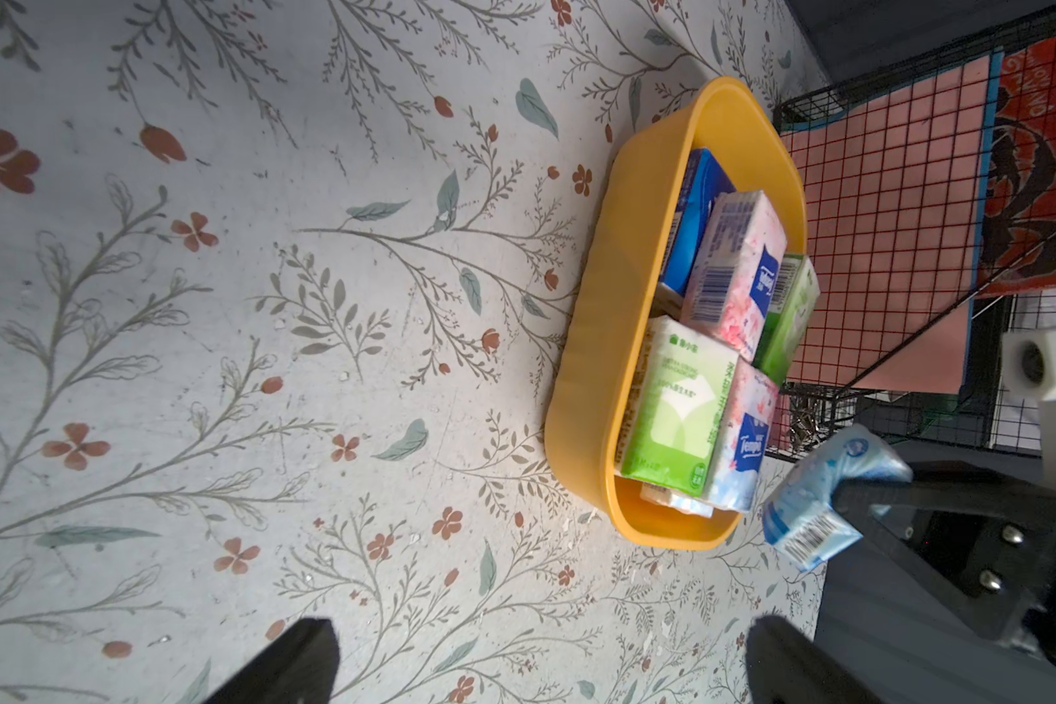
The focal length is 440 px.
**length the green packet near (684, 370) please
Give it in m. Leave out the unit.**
0.069

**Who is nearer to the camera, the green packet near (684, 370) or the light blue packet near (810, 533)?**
green packet

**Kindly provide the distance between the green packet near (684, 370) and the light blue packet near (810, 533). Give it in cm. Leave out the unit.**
11.8

